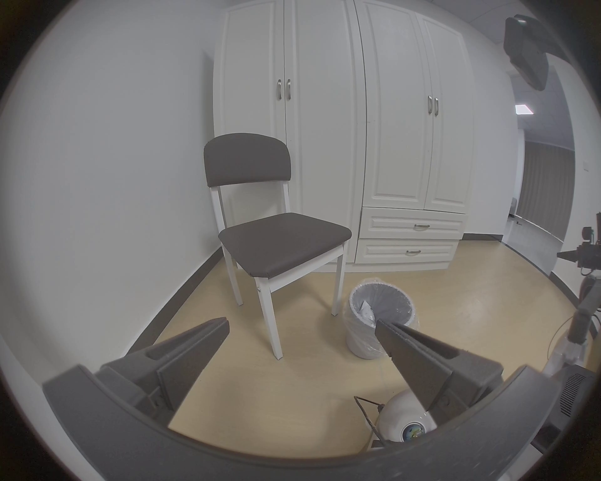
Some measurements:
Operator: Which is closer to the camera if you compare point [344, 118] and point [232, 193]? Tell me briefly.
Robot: Point [344, 118], I think.
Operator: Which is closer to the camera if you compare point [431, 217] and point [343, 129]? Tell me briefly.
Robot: Point [343, 129], I think.
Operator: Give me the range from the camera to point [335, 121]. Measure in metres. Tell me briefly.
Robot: I'd estimate 0.668 m.
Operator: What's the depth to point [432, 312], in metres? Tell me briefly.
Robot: Around 0.670 m.
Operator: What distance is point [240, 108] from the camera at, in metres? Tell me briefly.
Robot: 0.657 m or so.
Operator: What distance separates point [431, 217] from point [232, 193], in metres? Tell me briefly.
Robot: I get 1.187 m.
